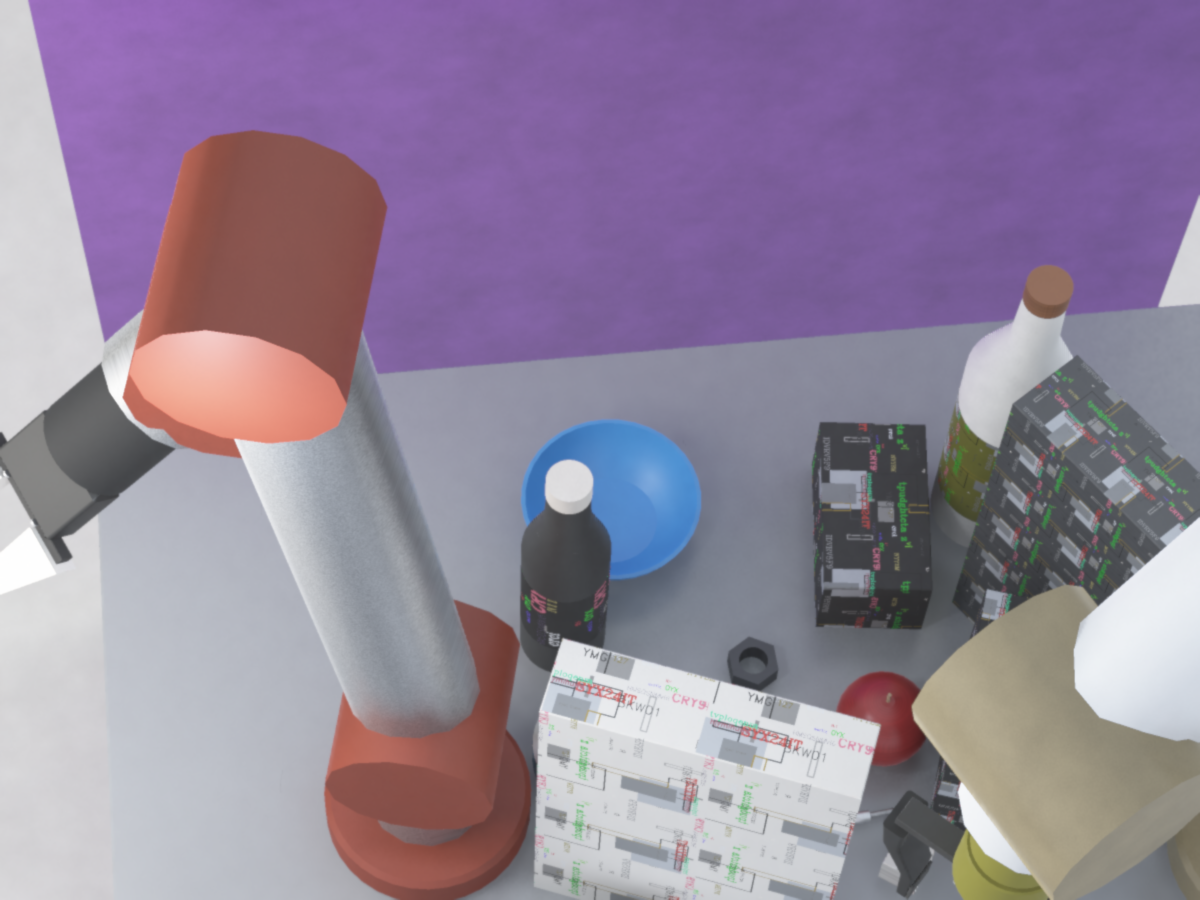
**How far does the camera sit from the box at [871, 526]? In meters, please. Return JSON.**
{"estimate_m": 2.10}

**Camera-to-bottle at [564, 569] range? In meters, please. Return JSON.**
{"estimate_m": 1.98}

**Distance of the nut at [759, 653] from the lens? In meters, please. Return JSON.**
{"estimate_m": 2.11}

